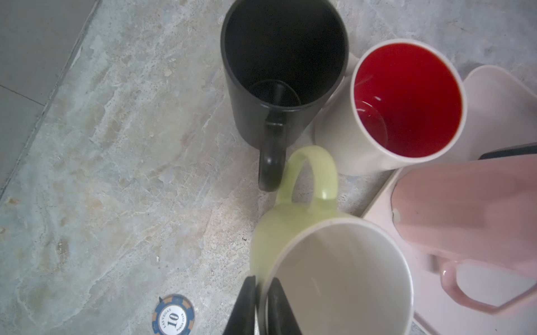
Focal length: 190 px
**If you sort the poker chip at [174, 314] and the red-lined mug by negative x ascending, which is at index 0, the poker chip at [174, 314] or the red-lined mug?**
the red-lined mug

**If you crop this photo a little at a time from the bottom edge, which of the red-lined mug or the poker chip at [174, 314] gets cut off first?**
the poker chip

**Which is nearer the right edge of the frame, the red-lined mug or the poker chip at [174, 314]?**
the red-lined mug

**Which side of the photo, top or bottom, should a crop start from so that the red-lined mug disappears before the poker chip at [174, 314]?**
top

